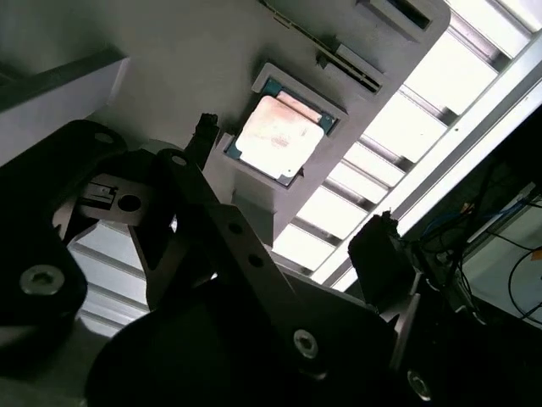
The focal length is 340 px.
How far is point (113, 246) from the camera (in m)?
0.276
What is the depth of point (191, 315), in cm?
6.8
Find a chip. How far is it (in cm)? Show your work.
Position in the image: (275, 136)
Endpoints: (246, 122), (306, 160)
Size in the image = sqrt((306 - 246)**2 + (160 - 122)**2) = 71 px
True size ~ 4.3 cm
Distance = focal length * true size / size in the image = 340 * 4.3 / 71 = 20.6 cm
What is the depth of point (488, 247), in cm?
115.7
